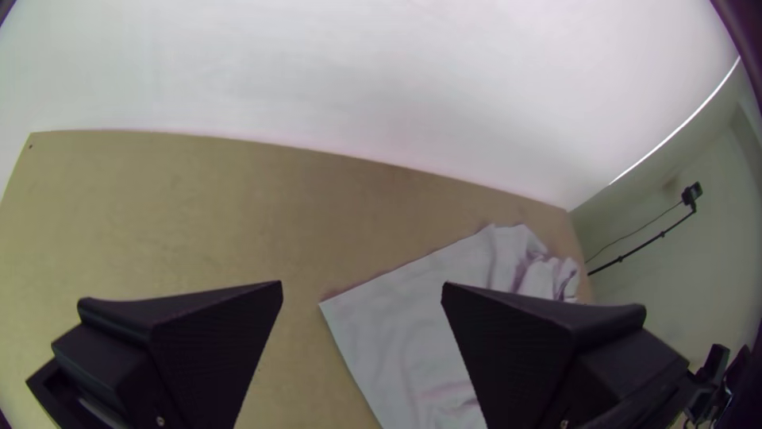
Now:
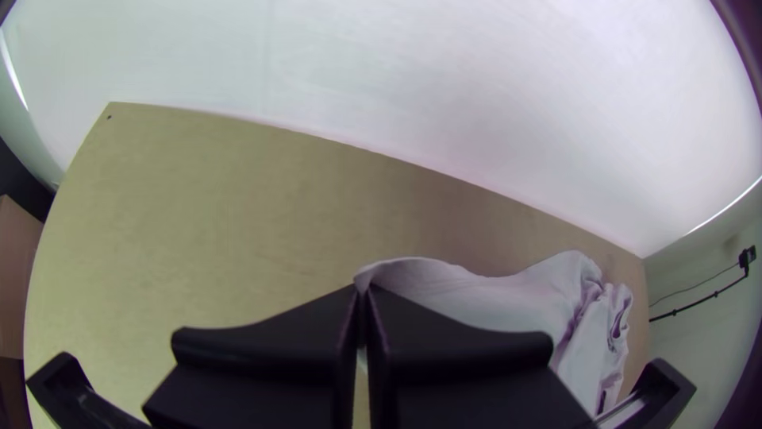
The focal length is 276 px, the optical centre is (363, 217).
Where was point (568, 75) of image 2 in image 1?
[405, 30]
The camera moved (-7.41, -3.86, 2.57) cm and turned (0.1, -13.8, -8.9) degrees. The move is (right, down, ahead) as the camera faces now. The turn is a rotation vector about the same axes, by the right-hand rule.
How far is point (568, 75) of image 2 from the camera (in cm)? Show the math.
Match in image 1: (405, 30)
Lens distortion: too large to triangulate
Depth ≈ 18.3 cm
